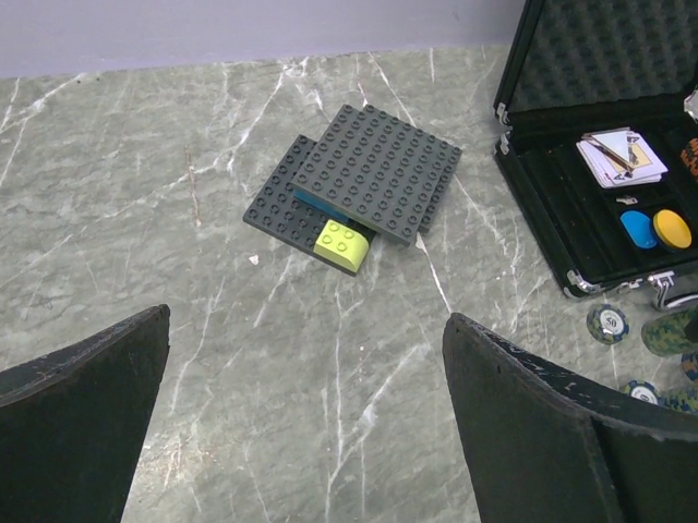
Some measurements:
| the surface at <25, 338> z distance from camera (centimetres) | 38.7 |
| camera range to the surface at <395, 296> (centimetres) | 47.8 |
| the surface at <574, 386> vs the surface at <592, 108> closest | surface at <574, 386> |
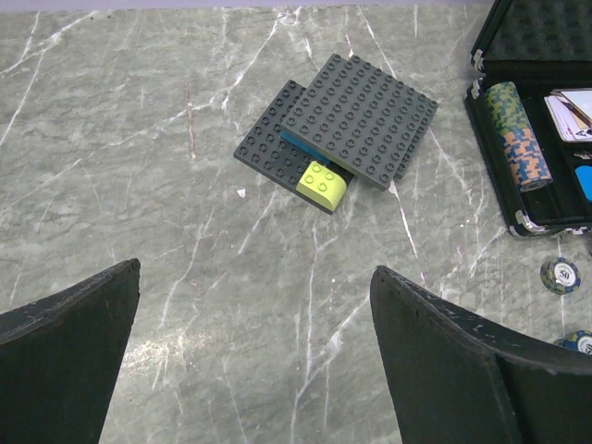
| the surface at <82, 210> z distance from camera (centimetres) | 39.3 |
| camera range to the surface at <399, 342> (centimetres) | 11.7 |
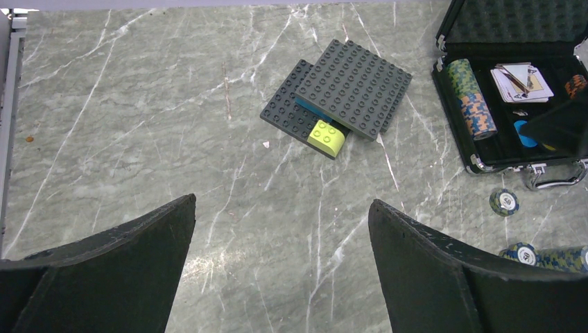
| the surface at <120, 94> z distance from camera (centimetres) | 43.1 |
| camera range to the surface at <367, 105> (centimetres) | 42.9 |
